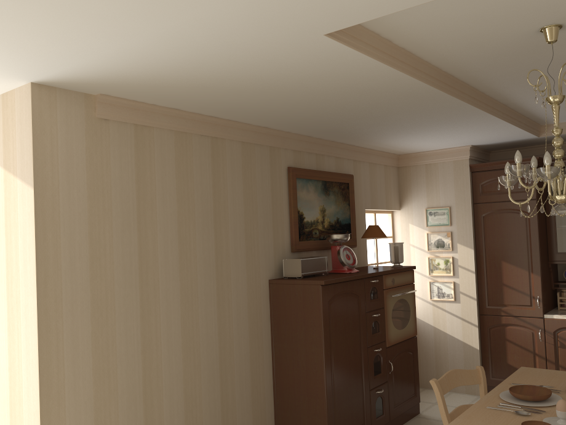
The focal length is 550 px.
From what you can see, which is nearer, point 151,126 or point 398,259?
point 151,126

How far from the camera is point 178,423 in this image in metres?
3.37

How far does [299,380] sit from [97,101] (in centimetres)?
234

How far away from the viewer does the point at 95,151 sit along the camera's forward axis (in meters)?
3.04

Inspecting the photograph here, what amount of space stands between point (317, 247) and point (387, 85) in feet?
5.96

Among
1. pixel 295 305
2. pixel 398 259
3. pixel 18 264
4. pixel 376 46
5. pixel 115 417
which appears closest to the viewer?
pixel 376 46

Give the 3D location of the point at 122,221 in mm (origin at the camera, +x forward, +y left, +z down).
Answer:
(3149, 920, 51)

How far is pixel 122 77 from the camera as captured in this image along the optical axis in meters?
2.77

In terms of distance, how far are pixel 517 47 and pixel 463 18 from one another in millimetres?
595

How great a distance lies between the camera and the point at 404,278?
4.84 metres

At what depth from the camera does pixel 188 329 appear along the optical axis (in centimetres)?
348

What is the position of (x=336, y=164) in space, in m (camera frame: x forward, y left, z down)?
(4.97, -0.49, -0.44)

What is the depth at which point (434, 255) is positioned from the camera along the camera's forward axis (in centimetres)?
570

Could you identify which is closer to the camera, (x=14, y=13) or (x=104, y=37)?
(x=14, y=13)

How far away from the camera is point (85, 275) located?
294cm

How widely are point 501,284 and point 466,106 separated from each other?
2.31 m

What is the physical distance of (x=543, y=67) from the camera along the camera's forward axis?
3.22 meters

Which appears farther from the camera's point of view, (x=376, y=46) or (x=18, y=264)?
(x=18, y=264)

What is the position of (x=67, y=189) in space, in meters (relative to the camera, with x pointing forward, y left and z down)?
(2.89, 1.14, -0.12)

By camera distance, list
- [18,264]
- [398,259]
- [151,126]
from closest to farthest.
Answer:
[18,264] → [151,126] → [398,259]

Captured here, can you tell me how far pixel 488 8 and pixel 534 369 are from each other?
7.30ft

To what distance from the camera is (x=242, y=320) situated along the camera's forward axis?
3873mm

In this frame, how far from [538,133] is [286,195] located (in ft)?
8.28
